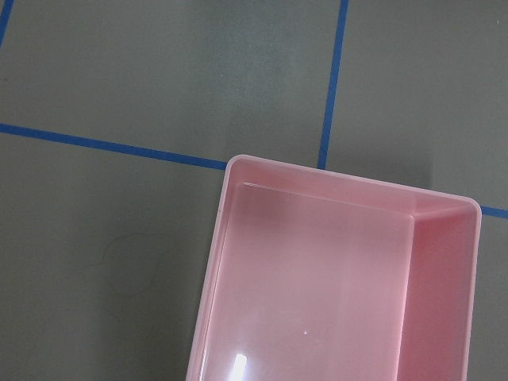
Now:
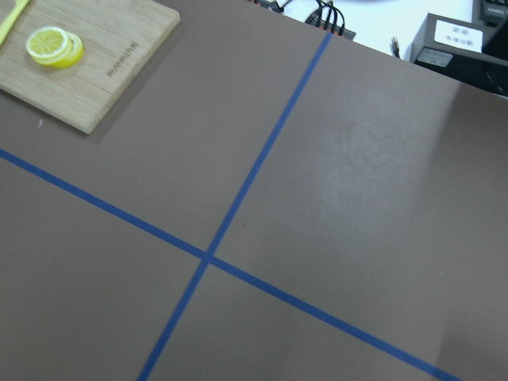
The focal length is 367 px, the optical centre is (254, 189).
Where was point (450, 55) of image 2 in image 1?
out of view
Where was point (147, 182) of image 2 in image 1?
out of view
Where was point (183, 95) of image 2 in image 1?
out of view
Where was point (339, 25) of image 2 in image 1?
out of view
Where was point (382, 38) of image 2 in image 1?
out of view
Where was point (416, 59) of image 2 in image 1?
out of view
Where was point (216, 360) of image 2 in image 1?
[11, 215]
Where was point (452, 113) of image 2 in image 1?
out of view
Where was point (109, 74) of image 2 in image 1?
out of view
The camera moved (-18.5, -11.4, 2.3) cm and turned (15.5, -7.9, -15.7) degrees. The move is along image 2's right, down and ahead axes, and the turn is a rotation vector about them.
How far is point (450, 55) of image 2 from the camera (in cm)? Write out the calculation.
Match in image 1: out of view, so can't triangulate
Depth ≈ 62.2 cm
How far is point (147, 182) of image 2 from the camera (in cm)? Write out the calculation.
Match in image 1: out of view, so can't triangulate
Depth ≈ 48.1 cm
